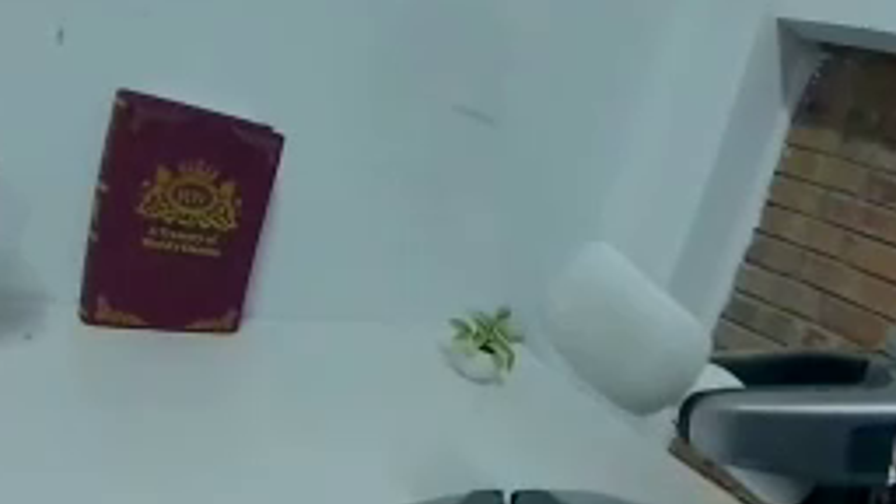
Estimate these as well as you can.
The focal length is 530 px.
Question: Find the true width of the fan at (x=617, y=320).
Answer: About 4.4cm.

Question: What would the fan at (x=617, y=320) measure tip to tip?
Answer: Best guess, 6.6cm.

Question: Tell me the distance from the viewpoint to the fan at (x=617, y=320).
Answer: It's roughly 18.8cm from the lens.

